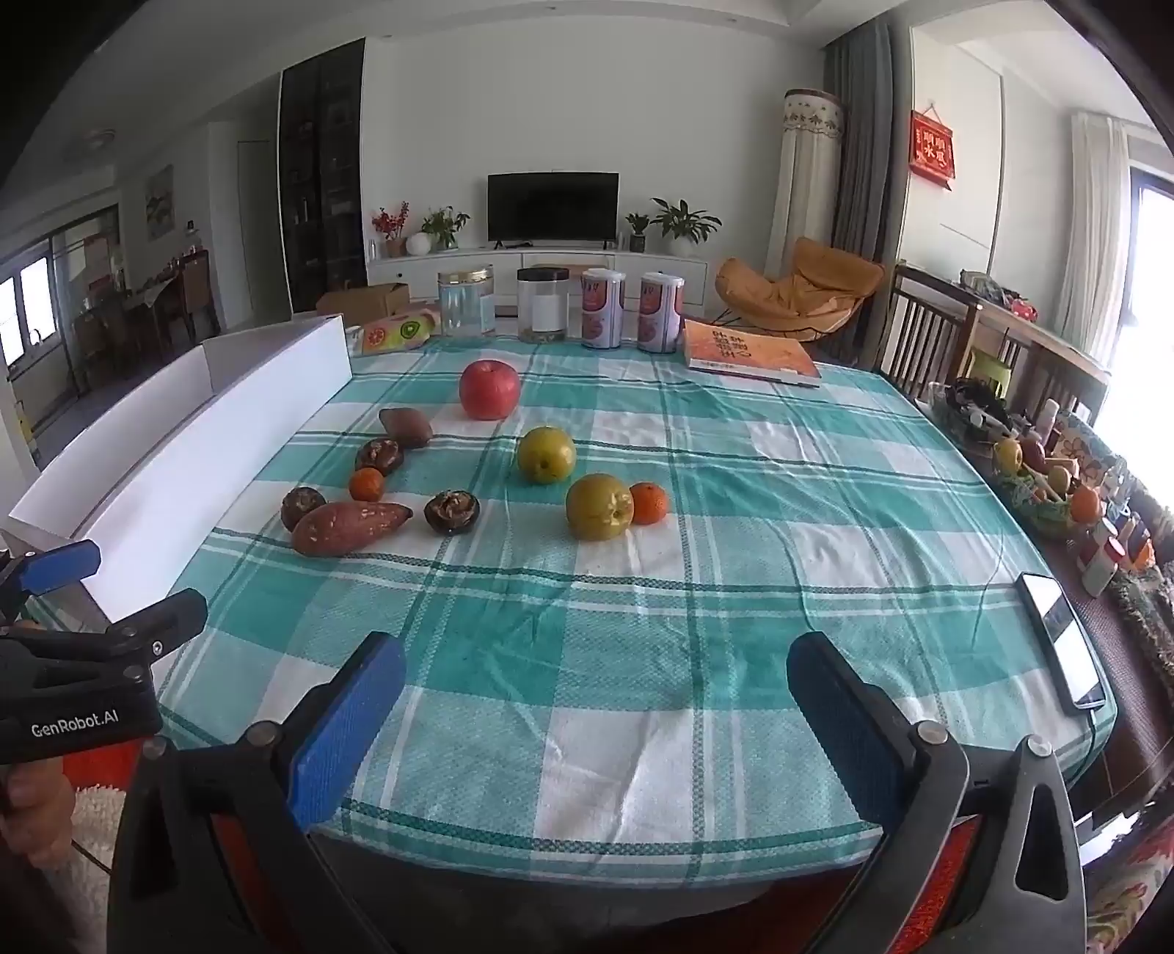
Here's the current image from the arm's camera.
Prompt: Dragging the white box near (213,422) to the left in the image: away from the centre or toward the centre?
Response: Away from the centre

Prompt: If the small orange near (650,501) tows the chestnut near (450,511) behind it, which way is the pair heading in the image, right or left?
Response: Right

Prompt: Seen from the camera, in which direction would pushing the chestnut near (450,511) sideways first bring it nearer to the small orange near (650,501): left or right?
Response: Right

